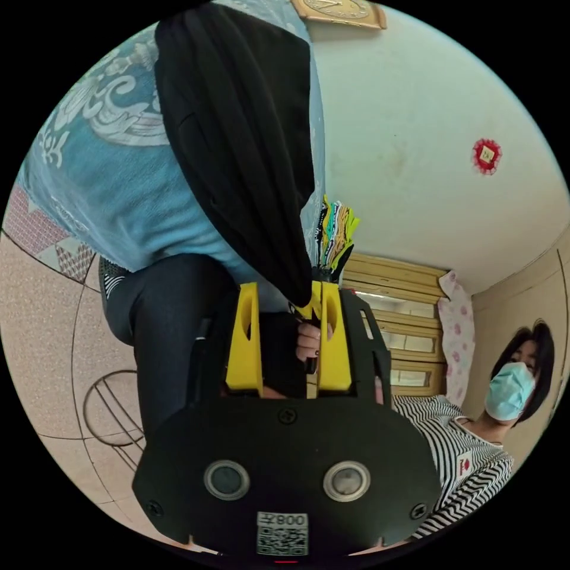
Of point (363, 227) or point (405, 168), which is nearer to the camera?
point (405, 168)

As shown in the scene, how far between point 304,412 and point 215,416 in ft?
0.102

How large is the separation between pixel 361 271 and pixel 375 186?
44.07 inches

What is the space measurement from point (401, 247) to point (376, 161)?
1133 millimetres

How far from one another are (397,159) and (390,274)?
4.835 ft

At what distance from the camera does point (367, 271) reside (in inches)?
79.69

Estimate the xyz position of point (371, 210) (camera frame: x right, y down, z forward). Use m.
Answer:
(0.820, -0.777, 1.381)

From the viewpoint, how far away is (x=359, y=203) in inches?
53.87

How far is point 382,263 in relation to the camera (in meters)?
2.017

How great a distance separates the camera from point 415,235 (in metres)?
1.394

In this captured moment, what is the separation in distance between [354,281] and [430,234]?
1.069 meters

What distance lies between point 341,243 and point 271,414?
1.231m

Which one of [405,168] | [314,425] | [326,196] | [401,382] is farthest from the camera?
[401,382]

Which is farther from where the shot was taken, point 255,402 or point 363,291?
point 363,291

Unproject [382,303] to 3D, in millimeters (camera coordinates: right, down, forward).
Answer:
(1222, 152, 1930)

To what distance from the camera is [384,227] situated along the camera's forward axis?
4.973 ft

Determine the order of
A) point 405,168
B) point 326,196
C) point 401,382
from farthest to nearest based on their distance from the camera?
1. point 401,382
2. point 326,196
3. point 405,168

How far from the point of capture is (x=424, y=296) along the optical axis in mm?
1791

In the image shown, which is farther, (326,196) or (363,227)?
(363,227)

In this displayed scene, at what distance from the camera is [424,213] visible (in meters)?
1.101

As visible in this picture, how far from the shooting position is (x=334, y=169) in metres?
1.107

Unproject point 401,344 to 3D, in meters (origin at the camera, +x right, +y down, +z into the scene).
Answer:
(1.472, 0.668, 1.789)

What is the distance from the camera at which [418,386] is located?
158.2 centimetres
